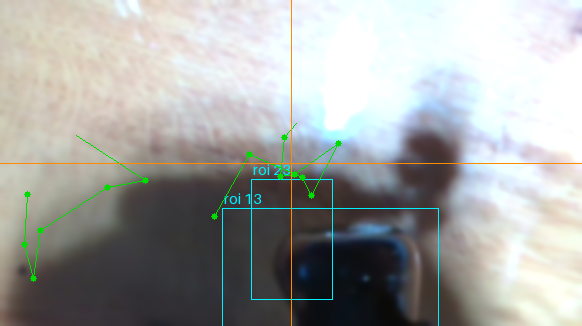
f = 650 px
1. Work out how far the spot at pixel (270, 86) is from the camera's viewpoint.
27.4 centimeters.
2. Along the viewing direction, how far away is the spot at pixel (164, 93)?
27.2 centimeters.
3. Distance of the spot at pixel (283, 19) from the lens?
27.2 centimeters.
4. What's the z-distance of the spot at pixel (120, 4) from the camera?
26.9 centimeters.
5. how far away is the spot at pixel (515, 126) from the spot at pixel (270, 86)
10.4 centimeters.
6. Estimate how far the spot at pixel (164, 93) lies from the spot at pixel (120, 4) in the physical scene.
4.1 centimeters.
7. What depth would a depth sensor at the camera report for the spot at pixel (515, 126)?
27.9 centimeters.
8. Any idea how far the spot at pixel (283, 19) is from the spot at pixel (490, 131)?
9.9 centimeters.
